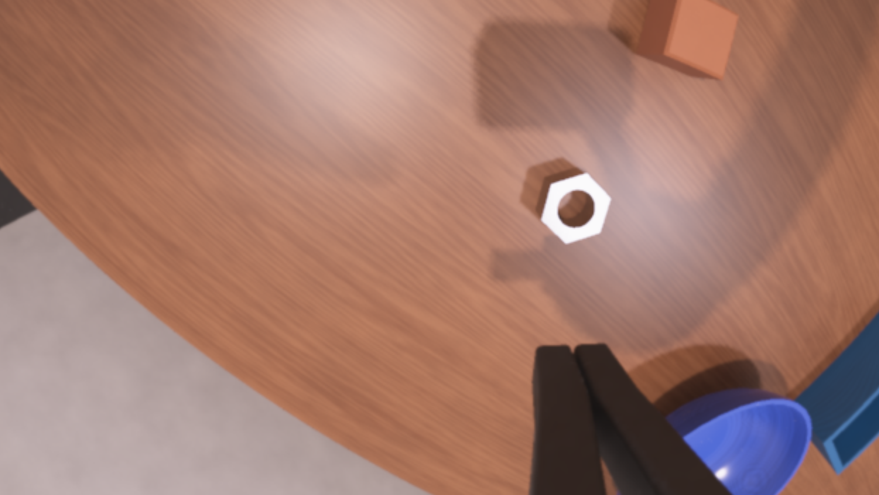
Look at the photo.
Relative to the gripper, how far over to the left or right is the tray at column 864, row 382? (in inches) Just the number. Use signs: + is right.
9.4
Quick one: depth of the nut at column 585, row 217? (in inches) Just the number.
7.5
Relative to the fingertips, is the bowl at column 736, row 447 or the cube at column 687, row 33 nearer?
cube
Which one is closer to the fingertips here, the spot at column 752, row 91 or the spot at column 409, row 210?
spot at column 409, row 210
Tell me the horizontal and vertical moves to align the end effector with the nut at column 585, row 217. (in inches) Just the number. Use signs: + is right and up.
1.1, 0.4
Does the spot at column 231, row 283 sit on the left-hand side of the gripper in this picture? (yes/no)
yes
